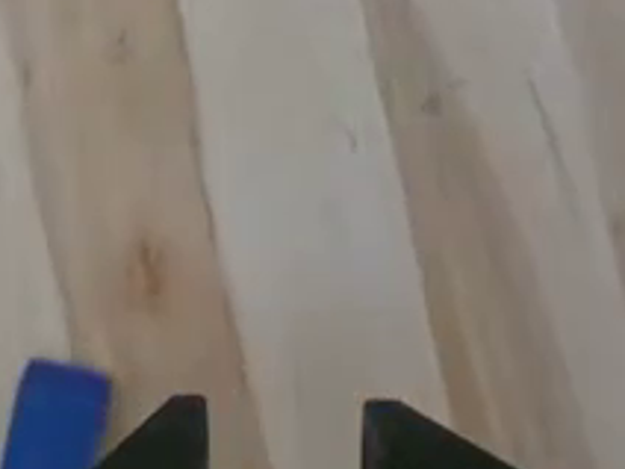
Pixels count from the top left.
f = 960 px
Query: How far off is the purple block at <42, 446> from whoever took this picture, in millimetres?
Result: 209
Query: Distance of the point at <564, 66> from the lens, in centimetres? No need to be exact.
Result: 24
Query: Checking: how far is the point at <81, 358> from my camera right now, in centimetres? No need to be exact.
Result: 22
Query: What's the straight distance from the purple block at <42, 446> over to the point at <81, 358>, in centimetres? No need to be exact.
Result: 2
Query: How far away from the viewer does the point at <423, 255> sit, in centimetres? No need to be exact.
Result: 23
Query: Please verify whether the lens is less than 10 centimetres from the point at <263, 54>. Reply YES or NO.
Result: NO.
